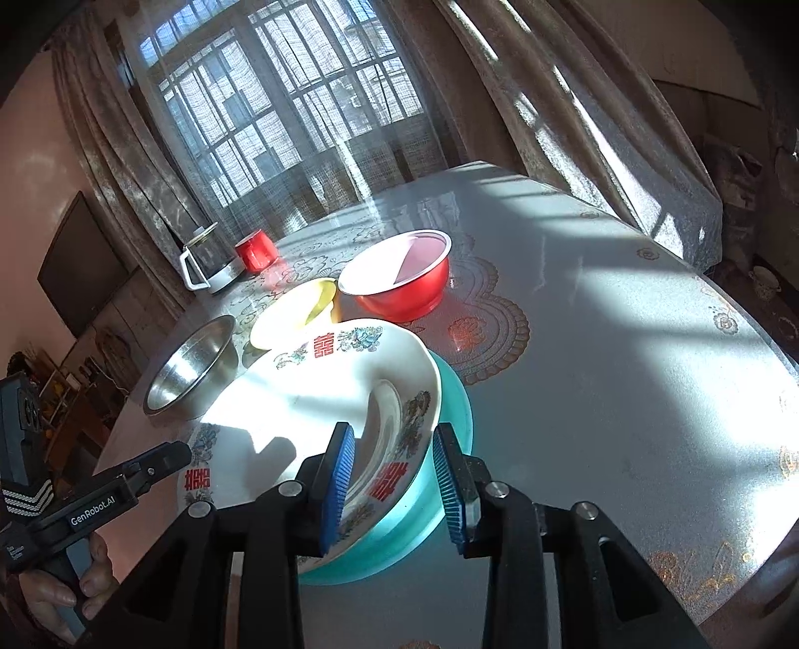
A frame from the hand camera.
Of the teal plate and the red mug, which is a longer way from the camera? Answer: The red mug
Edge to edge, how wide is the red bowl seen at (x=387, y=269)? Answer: Approximately 3.5 inches
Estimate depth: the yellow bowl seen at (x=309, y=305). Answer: Approximately 14.6 inches
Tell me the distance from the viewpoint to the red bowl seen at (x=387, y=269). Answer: Approximately 13.2 inches
